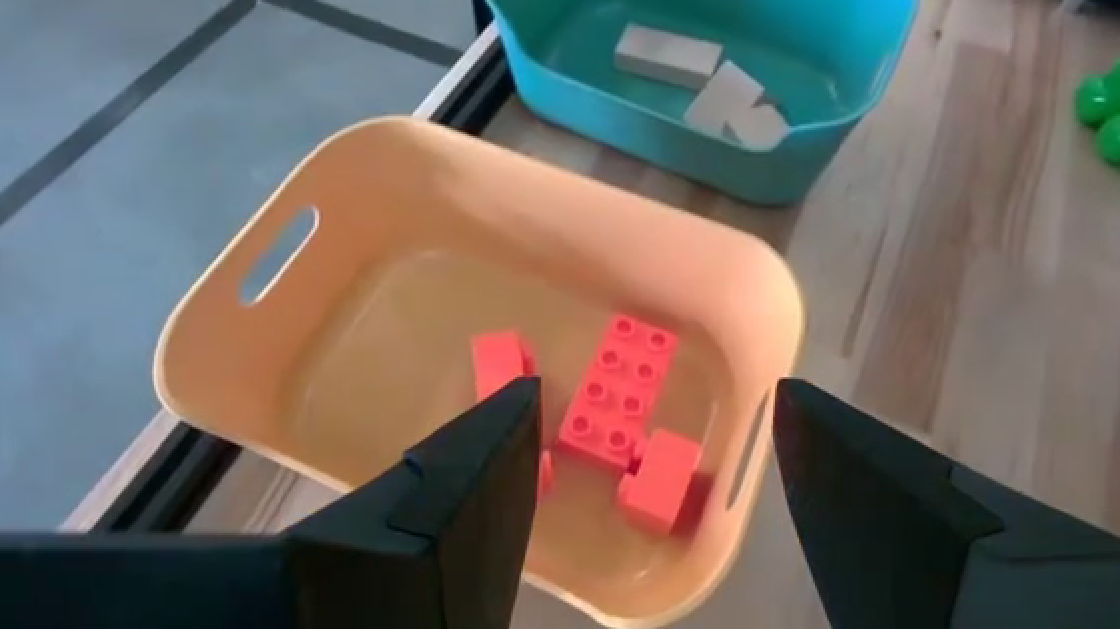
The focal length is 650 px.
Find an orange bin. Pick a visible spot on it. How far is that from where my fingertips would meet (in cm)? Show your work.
Where the fingertips would meet: pixel (669, 412), depth ≈ 11.0 cm
Orange bin: pixel (348, 314), depth ≈ 30.0 cm
Forward = object depth - fingertip depth = 30.0 - 11.0 = 19.0 cm
Right of the fingertips ≈ -13.2 cm
Down from the fingertips ≈ -1.2 cm
Straight-line distance = sqrt(forward^2 + right^2 + down^2) = sqrt(19.0^2 + (-13.2)^2 + (-1.2)^2) = 23.2 cm
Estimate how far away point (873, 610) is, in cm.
7.5
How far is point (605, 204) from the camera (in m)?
0.26
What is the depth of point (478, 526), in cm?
7.0
